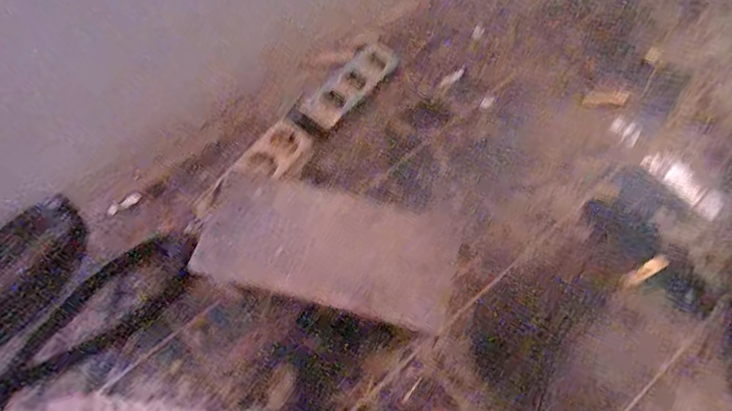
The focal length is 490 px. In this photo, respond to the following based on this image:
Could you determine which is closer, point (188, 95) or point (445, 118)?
point (188, 95)

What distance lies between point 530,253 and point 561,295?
0.201 feet

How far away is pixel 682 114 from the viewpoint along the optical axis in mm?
695

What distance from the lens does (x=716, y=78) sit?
2.362ft

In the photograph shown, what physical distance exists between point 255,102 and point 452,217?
0.316 m

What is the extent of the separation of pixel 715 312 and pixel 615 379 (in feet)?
0.482

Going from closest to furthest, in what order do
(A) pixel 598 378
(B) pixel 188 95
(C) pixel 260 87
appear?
(A) pixel 598 378 < (B) pixel 188 95 < (C) pixel 260 87

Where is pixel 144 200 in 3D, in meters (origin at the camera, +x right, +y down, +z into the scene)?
(-0.292, -0.007, 0.650)

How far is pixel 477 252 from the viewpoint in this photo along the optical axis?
2.023 ft

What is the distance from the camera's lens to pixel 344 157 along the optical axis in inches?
25.96

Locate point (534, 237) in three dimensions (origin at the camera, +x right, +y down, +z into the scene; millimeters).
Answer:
(213, 41, 624)

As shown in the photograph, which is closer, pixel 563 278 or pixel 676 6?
pixel 563 278

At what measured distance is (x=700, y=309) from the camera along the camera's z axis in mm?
583

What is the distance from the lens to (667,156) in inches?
26.21

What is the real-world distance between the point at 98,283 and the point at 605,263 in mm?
622

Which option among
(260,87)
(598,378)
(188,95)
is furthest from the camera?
(260,87)

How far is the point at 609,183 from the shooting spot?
65.4 cm

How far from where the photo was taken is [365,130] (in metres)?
0.677

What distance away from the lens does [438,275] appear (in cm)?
60.5

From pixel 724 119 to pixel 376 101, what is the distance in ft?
1.608

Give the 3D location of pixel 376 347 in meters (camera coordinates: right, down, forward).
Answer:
(0.012, 0.165, 0.571)

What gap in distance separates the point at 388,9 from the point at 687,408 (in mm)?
649
